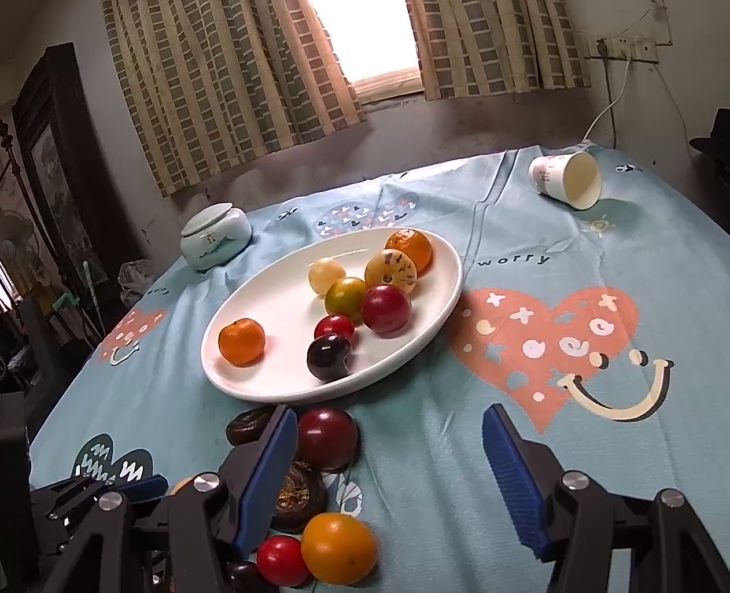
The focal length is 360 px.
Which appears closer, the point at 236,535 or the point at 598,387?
the point at 236,535

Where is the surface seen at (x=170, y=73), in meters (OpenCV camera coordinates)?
(-0.716, -0.816, 0.960)

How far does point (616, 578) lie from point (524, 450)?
11.4 cm

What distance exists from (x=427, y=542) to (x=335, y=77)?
1.113m

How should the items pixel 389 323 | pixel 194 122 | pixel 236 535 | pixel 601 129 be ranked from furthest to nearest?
pixel 194 122 > pixel 601 129 > pixel 389 323 > pixel 236 535

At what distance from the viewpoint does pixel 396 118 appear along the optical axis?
1.017 metres

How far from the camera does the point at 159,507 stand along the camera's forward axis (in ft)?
0.221

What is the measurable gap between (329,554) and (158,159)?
1.483 meters

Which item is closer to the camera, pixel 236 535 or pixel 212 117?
pixel 236 535

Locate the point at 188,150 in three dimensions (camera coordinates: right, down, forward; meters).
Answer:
(-0.645, -0.535, 1.105)

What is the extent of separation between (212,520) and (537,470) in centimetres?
8.0

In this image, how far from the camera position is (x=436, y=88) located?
0.837 meters

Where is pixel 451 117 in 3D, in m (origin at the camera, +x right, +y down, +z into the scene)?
(0.255, -0.557, 0.975)

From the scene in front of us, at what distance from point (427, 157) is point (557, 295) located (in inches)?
36.36

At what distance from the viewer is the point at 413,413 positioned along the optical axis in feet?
0.728

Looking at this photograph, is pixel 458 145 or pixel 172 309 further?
pixel 458 145

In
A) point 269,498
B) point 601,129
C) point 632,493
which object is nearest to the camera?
point 269,498

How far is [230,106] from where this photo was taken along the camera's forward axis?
0.971 m

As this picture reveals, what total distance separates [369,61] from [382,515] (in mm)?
1156

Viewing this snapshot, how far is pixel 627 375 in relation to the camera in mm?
178

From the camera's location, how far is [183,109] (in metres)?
1.039

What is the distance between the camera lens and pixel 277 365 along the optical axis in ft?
0.997

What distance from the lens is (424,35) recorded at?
0.754 m
